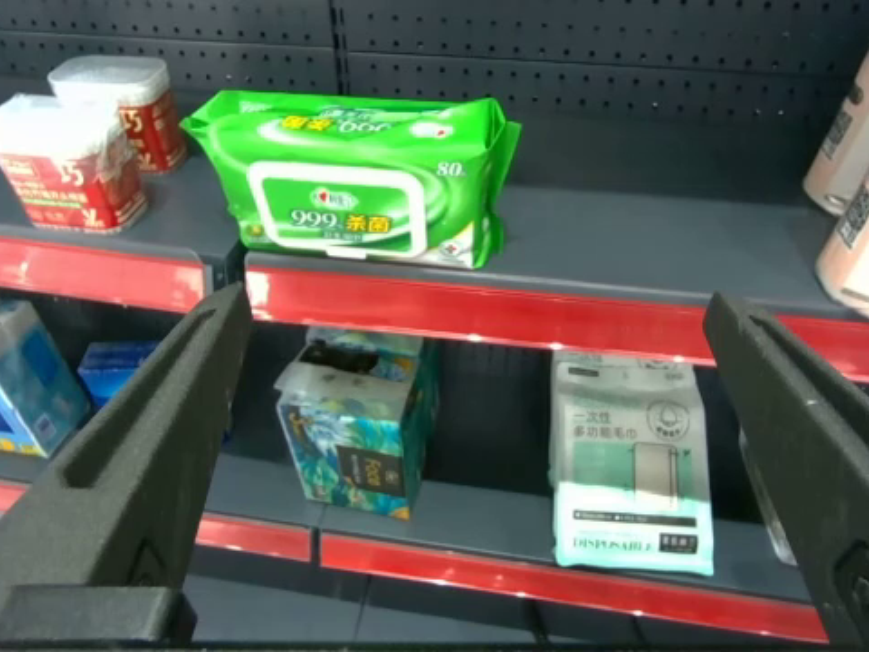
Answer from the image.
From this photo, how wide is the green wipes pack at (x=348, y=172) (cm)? A gripper closing on the green wipes pack at (x=348, y=172) needs an opening of about 10.4 cm.
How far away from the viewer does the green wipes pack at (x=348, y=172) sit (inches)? Along the camera's viewing axis, the green wipes pack at (x=348, y=172) is 14.2 in out.
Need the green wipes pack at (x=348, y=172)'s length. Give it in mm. The estimated length of the green wipes pack at (x=348, y=172) is 183 mm.
